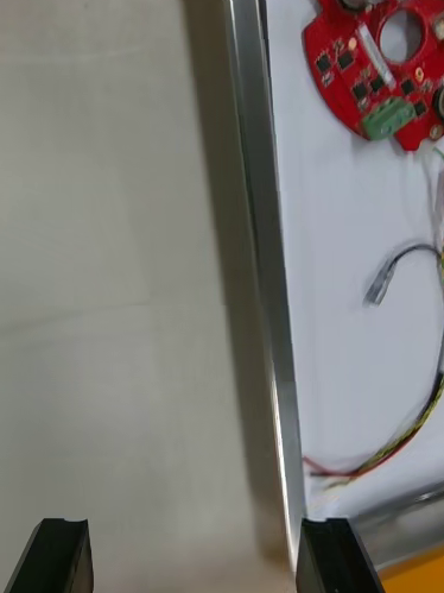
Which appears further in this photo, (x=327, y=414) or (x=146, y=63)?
(x=327, y=414)

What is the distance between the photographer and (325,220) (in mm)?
213

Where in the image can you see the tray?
(261, 221)

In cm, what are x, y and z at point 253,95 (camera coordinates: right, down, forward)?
(1.1, -7.3, 17.2)

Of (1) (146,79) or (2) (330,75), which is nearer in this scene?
(1) (146,79)

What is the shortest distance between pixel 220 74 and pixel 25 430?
0.545 feet

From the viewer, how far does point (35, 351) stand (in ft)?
0.614

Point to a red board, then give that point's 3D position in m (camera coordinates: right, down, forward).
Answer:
(398, 31), at (0.072, -0.109, 0.197)

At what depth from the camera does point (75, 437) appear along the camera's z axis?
0.205 metres

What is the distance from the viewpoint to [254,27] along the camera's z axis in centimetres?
16.6

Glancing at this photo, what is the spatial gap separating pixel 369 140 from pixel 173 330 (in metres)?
0.118

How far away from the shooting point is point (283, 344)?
0.211 meters

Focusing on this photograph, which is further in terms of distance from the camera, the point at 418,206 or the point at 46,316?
the point at 418,206

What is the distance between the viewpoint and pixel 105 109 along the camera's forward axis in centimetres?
17.0

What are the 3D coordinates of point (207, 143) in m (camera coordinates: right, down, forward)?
(-0.006, -0.060, 0.186)

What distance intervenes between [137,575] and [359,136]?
24.2cm

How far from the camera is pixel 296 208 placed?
207mm

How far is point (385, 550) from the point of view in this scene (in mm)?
270

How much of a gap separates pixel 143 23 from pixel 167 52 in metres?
0.013
